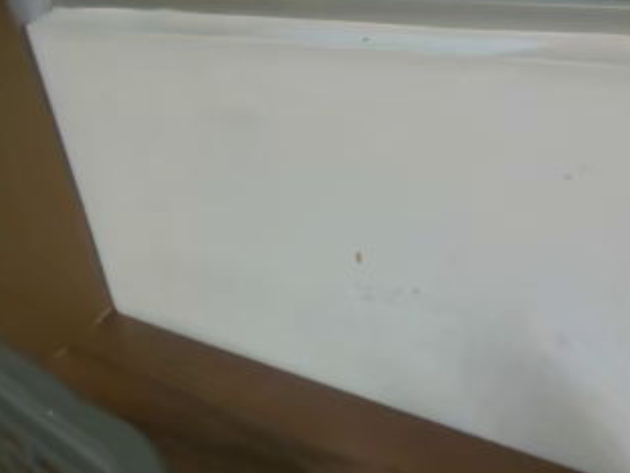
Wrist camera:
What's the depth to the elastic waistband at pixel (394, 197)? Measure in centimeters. The camera can't see the elastic waistband from here.
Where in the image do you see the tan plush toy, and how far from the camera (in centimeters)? I can't find the tan plush toy in this picture.
